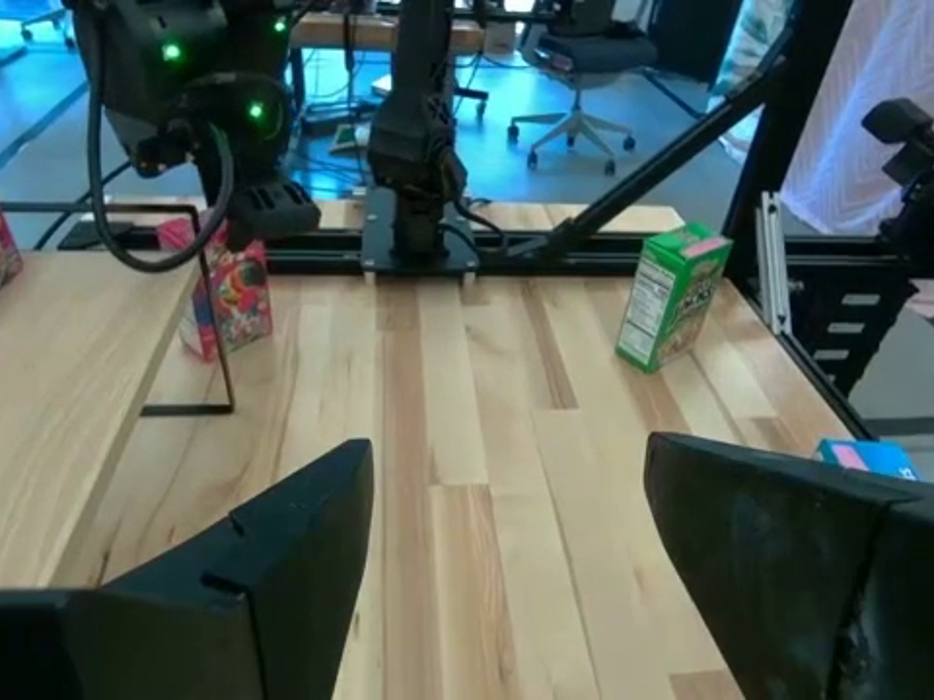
Q1. How far must the jaws travel forward to reach the level of the blue box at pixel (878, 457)?
A1. 0.213 m.

Q2. How far is the blue box laterally from where the fingertips are?
A2. Right 0.229 m.

